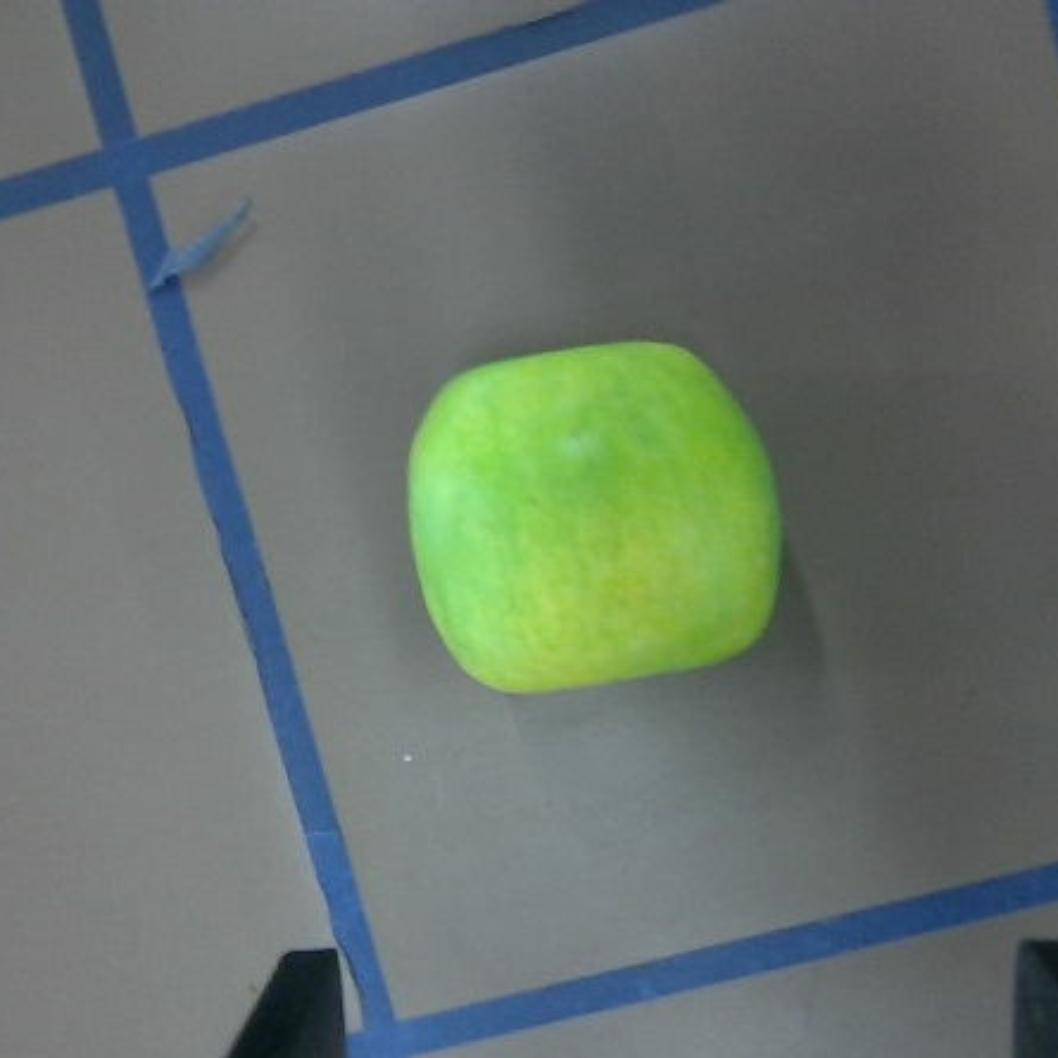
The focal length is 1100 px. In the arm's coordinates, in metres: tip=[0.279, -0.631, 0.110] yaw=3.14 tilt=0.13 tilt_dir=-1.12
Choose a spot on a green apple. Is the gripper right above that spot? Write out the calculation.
Green apple: at (593, 486)
Going straight down, the gripper lands at: (667, 807)
Gap right in the image ≈ -0.014 m
Gap up in the image ≈ 0.077 m
Image right, in the arm's axes = (cos(yaw), sin(yaw)) = (cos(3.14), sin(3.14)) = (-1.000, 0.002)
Image up, in the arm's axes = (-sin(yaw), cos(yaw)) = (-0.002, -1.000)
Move = gap right × image right + gap up × image up = -0.014 × (-1.000, 0.002) + 0.077 × (-0.002, -1.000) = (0.014, -0.077) m
New position = tip + move = (0.279, -0.631) + (0.014, -0.077) = (0.293, -0.708) m
Length of the move = √(0.014² + (-0.077)²) = 0.078 m
Lined up (within 0.02 m)? 0.078 ≥ 0.02, so no
